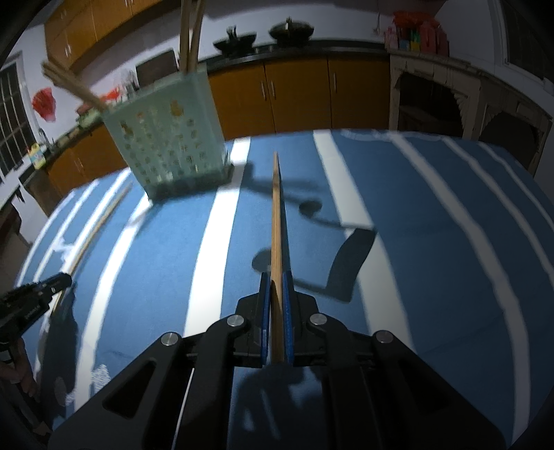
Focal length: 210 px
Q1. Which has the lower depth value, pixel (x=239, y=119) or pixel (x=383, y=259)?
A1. Pixel (x=383, y=259)

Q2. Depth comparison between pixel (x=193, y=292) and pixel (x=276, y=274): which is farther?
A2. Pixel (x=193, y=292)

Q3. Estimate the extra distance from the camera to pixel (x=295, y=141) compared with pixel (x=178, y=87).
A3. About 15.9 cm

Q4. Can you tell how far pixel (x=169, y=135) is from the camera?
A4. About 20.0 cm

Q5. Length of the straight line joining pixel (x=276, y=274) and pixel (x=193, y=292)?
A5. About 8.2 cm

